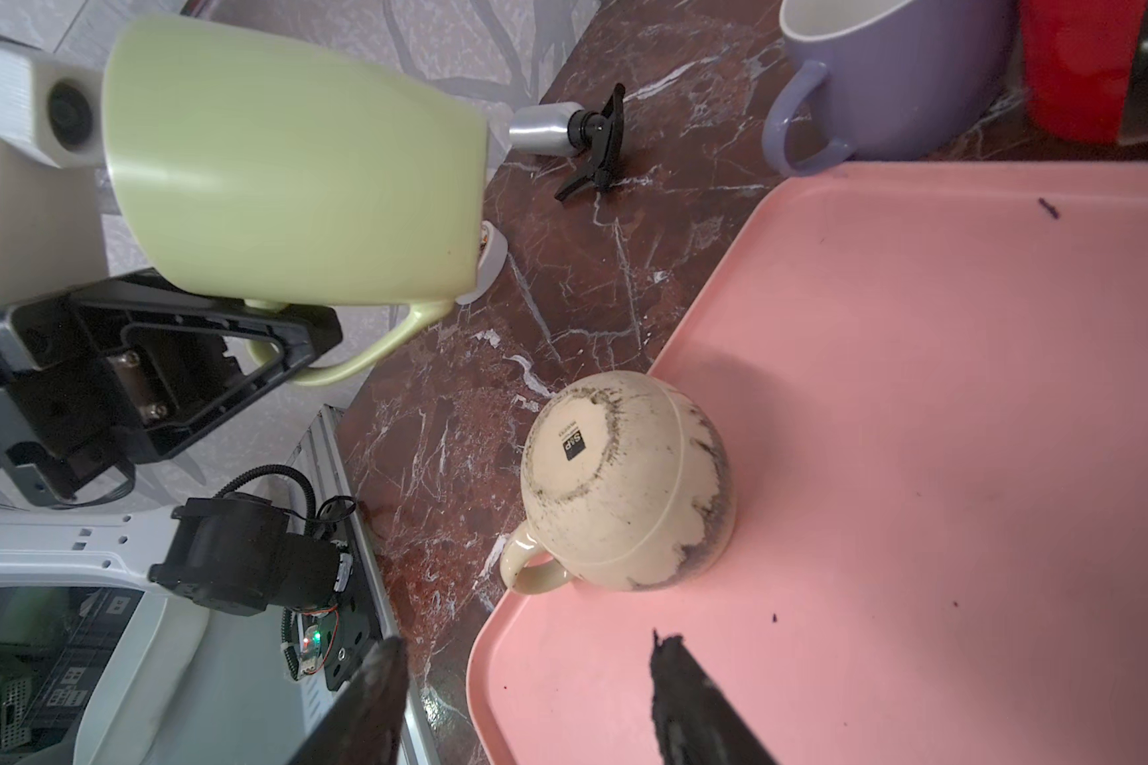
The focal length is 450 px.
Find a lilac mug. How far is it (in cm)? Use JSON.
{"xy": [900, 64], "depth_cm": 20.4}
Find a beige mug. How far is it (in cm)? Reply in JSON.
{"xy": [626, 468], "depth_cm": 18.4}
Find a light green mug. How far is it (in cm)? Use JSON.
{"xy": [298, 170], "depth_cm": 13.3}
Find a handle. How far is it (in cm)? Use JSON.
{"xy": [812, 73], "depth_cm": 22.0}
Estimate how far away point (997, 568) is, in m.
0.163
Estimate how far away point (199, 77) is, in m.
0.127
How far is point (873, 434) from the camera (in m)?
0.205
